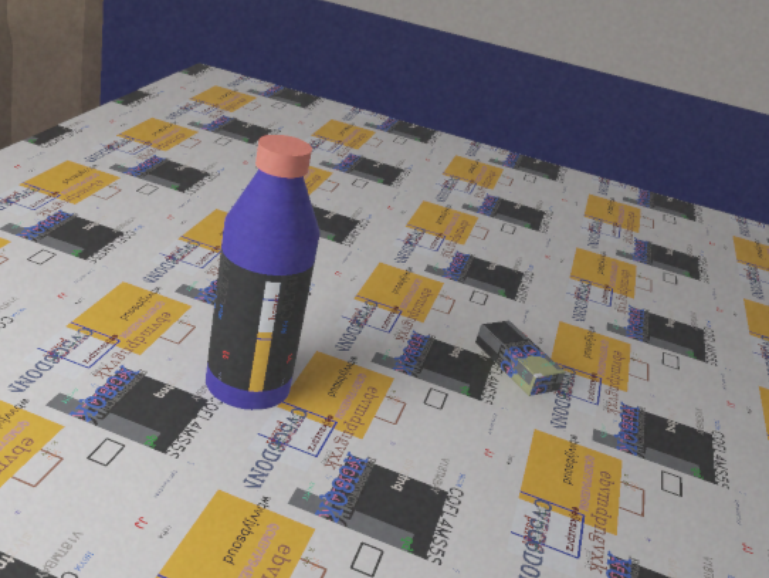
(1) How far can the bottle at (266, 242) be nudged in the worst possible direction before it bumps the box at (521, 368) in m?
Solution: approx. 0.163 metres
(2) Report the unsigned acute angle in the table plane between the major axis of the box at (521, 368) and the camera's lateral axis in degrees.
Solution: approx. 60 deg
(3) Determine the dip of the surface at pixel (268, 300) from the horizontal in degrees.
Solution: approx. 90 deg
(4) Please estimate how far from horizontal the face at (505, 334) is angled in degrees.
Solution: approx. 1 deg
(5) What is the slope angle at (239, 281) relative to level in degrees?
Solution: approx. 90 deg
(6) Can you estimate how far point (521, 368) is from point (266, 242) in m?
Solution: approx. 0.232 metres
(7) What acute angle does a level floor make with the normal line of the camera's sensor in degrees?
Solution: approx. 29 deg
